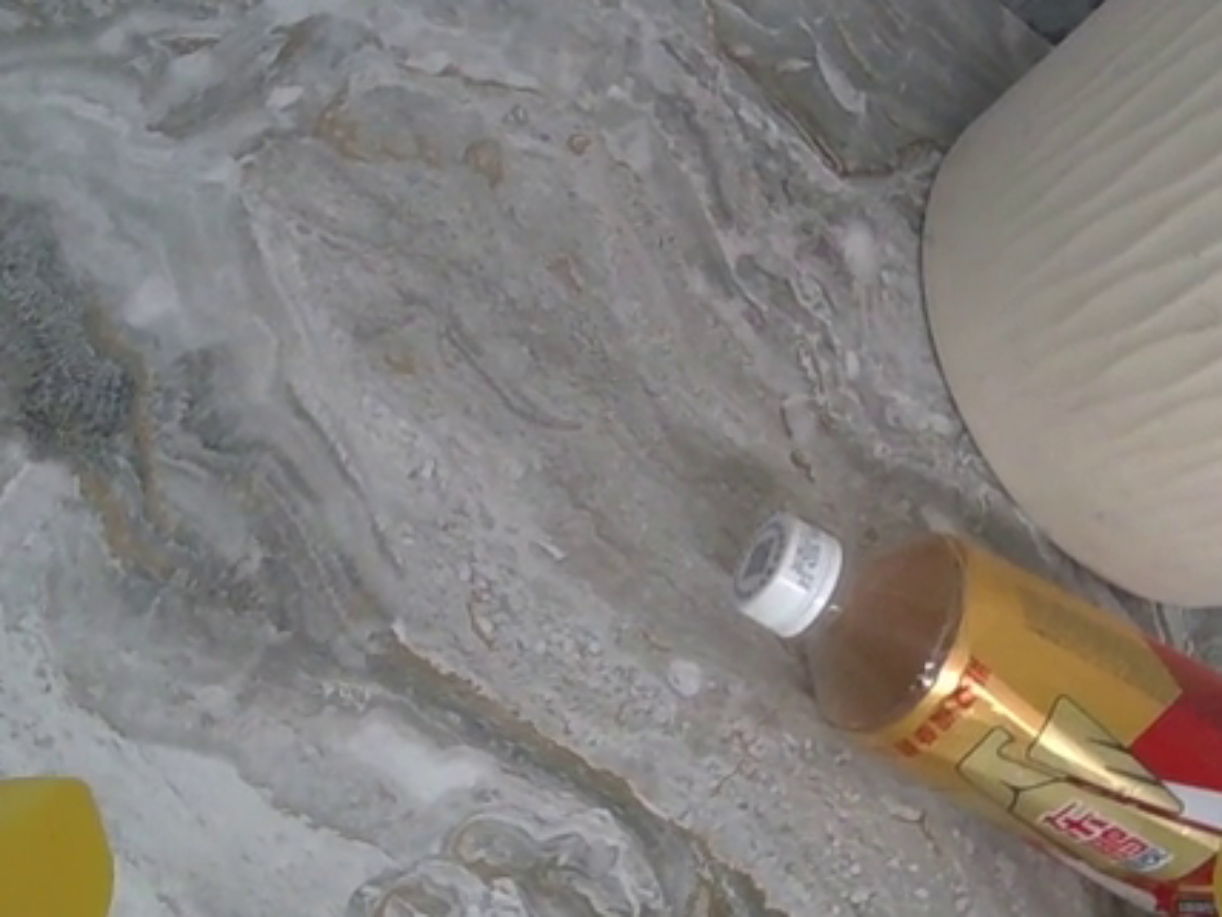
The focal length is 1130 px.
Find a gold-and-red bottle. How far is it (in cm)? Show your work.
Location: (1009, 692)
Endpoints: (951, 793), (1062, 593)
Apparent size = √((1062 - 951)² + (793 - 593)²) = 229 px
Real size ≈ 6.4 cm
Distance from the camera = focal length · real size / apparent size = 1130 · 6.4 / 229 = 31.6 cm
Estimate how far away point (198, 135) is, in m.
0.308
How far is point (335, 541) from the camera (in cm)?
29.1
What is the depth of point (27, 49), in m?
0.294
